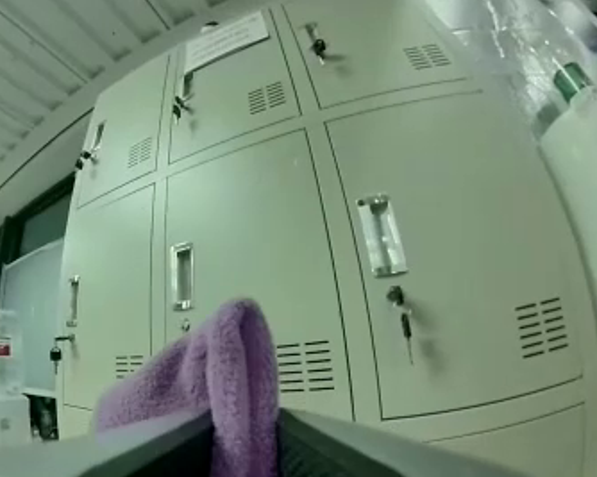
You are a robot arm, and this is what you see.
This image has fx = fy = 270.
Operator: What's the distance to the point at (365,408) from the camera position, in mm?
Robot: It's roughly 278 mm from the lens.
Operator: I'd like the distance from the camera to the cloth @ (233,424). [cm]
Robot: About 7.4 cm.
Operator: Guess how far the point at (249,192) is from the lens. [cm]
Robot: Close to 41.2 cm.
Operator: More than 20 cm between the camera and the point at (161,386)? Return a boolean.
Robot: false
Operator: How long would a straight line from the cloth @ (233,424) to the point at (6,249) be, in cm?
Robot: Around 377.8 cm.
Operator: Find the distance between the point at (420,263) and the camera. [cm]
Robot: Somewhere near 32.3 cm.
